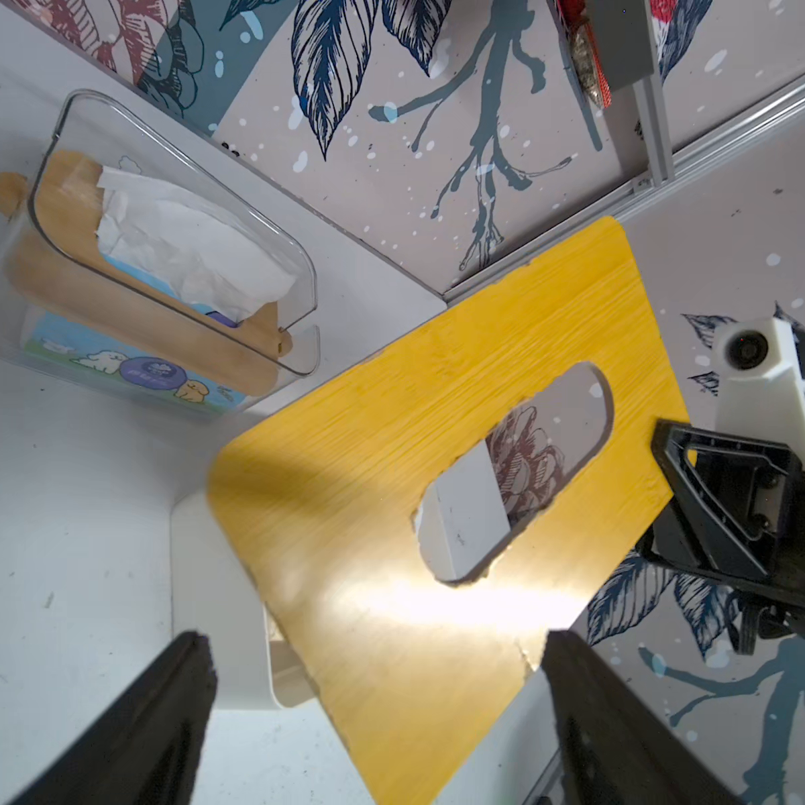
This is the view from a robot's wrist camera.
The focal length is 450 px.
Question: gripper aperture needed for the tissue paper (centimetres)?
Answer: 5.6

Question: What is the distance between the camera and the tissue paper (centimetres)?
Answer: 27.5

